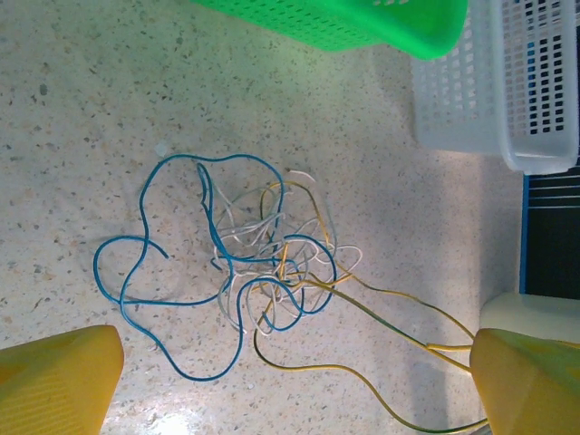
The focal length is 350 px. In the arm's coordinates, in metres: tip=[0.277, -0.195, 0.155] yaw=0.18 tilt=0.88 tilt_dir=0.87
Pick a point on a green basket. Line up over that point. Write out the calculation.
Green basket: at (313, 27)
Going straight down, the gripper lands at: (126, 284)
Gap right in the picture ~ 0.102 m
Gap up in the picture ~ 0.168 m
Picture right, in the arm's axes = (cos(yaw), sin(yaw)) = (cos(0.18), sin(0.18)) = (0.984, 0.179)
Picture up, in the arm's axes = (-sin(yaw), cos(yaw)) = (-0.179, 0.984)
Move = gap right * picture right + gap up * picture up = 0.102 * (0.984, 0.179) + 0.168 * (-0.179, 0.984) = (0.070, 0.184) m
Goal = tip + move = (0.277, -0.195) + (0.070, 0.184) = (0.347, -0.011) m
Distance to move = sqrt(0.070**2 + 0.184**2) = 0.197 m
Lined up before moving (within 0.02 m)? 0.197 >= 0.02, so no
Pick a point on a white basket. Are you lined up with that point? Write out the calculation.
White basket: at (500, 95)
Going straight down, the gripper lands at: (126, 284)
Gap right in the picture ~ 0.254 m
Gap up in the picture ~ 0.142 m
Picture right, in the arm's axes = (cos(yaw), sin(yaw)) = (cos(0.18), sin(0.18)) = (0.984, 0.179)
Picture up, in the arm's axes = (-sin(yaw), cos(yaw)) = (-0.179, 0.984)
Move = gap right * picture right + gap up * picture up = 0.254 * (0.984, 0.179) + 0.142 * (-0.179, 0.984) = (0.225, 0.185) m
Goal = tip + move = (0.277, -0.195) + (0.225, 0.185) = (0.502, -0.010) m
Distance to move = sqrt(0.225**2 + 0.185**2) = 0.291 m
Lined up (within 0.02 m)? 0.291 >= 0.02, so no
